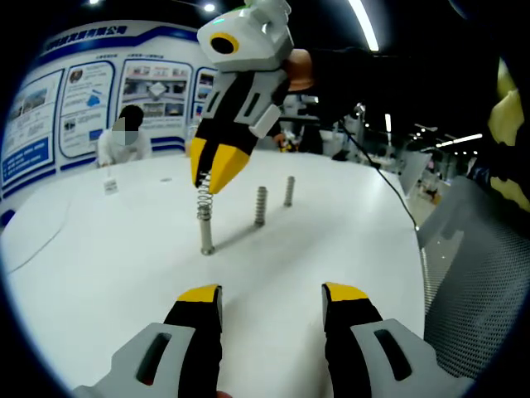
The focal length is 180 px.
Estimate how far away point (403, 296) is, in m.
0.133
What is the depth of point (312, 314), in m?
0.126
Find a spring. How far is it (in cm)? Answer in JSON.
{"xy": [204, 215], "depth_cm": 16.8}
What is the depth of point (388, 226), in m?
0.296
